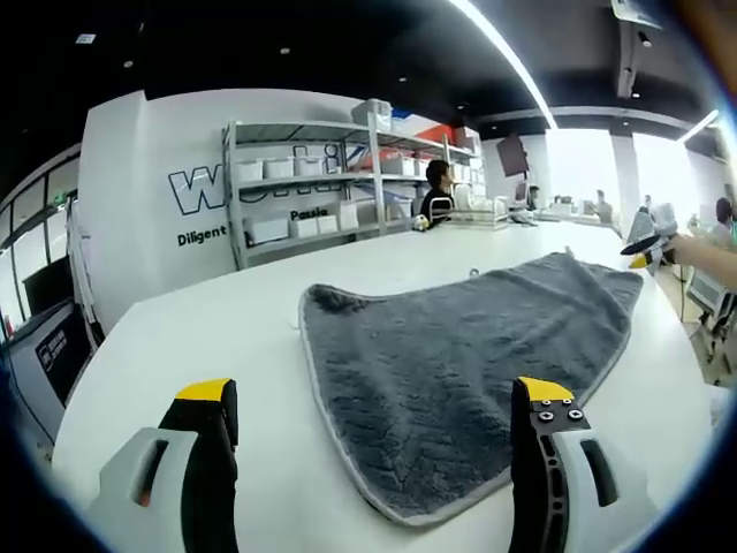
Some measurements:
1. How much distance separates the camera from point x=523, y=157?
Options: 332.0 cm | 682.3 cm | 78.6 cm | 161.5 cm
161.5 cm
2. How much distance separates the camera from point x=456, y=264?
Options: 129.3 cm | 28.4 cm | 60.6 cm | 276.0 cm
60.6 cm
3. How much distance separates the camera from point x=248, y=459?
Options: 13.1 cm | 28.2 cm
13.1 cm
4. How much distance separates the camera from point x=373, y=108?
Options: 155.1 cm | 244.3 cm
244.3 cm
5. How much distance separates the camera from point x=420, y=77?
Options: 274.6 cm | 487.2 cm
274.6 cm
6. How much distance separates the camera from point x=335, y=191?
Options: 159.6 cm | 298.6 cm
298.6 cm
